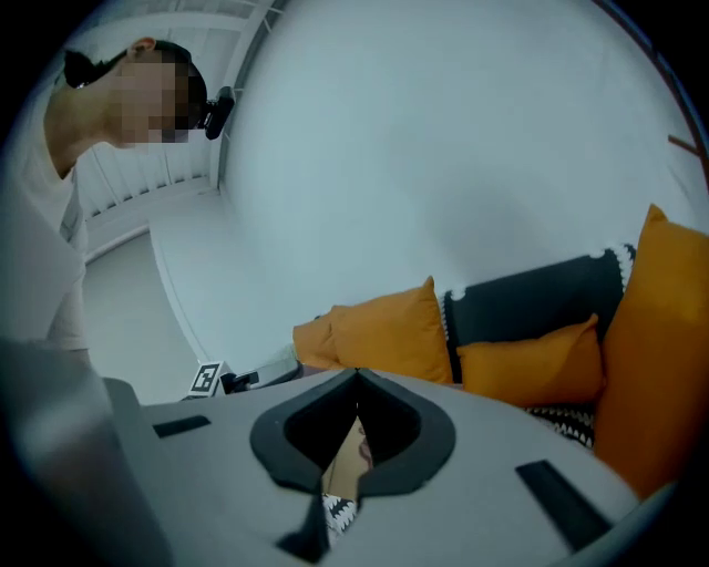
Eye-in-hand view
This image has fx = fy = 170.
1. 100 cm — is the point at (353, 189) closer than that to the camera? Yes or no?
yes
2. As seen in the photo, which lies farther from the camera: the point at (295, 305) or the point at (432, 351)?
the point at (295, 305)
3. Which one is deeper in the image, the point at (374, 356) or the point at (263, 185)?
the point at (263, 185)
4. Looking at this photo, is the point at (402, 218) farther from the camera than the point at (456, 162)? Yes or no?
yes
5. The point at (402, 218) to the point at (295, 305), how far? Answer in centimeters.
approx. 107.4 cm
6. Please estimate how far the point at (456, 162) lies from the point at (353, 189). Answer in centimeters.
approx. 37.7 cm
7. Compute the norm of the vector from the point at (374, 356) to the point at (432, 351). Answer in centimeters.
approx. 20.6 cm
